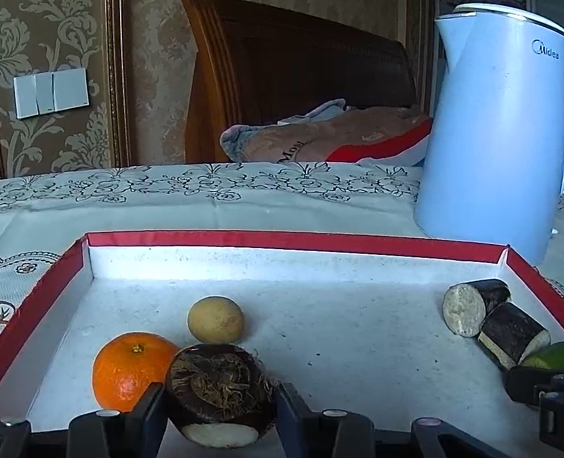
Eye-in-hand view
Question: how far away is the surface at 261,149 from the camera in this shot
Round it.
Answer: 108 cm

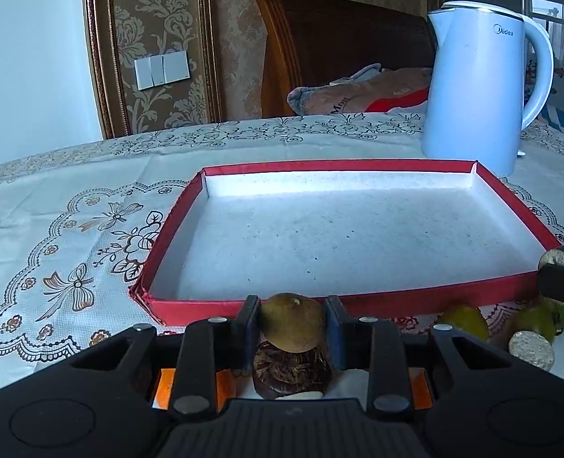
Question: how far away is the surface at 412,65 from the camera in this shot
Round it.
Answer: 195 cm

